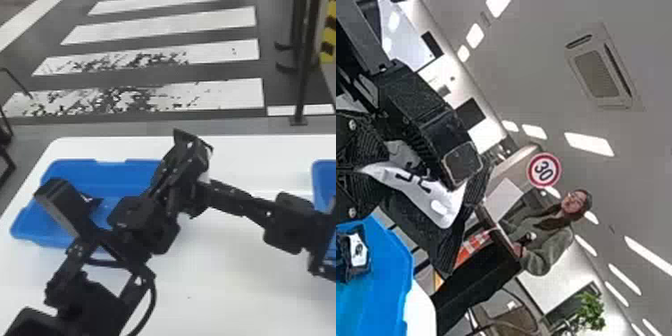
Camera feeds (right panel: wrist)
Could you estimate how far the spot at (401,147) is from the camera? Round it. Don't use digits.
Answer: sixteen centimetres
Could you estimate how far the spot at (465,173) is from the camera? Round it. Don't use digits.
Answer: sixteen centimetres
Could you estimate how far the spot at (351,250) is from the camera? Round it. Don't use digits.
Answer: forty-six centimetres
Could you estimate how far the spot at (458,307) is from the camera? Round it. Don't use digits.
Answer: one hundred ninety-nine centimetres
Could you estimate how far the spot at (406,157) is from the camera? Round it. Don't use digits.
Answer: sixteen centimetres
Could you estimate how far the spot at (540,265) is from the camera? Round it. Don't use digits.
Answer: two hundred twenty centimetres
